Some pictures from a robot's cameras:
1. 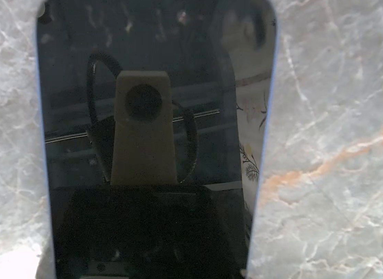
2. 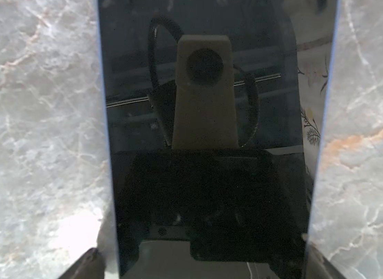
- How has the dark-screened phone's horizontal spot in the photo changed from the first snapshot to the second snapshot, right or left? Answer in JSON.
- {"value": "right"}
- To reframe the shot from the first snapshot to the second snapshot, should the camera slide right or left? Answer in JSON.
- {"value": "left"}
